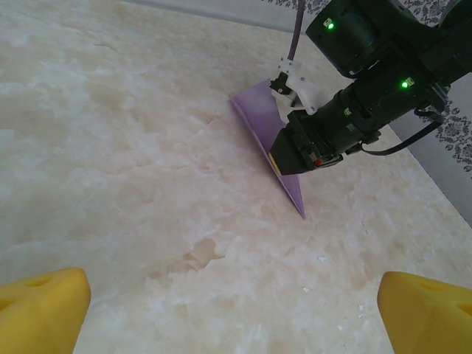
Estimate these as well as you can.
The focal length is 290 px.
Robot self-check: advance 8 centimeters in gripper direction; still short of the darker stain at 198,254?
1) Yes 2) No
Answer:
1
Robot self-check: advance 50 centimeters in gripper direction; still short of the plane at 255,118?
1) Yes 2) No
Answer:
2
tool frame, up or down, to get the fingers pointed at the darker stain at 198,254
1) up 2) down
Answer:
2
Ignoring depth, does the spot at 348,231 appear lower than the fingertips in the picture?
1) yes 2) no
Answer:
2
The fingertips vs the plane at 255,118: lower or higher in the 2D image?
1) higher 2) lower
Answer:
2
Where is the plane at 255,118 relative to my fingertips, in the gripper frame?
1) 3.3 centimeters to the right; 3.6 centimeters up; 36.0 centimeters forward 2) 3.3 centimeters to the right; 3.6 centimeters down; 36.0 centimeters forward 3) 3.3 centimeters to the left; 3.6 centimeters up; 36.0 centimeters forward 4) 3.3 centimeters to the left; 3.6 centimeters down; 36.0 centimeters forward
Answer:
2
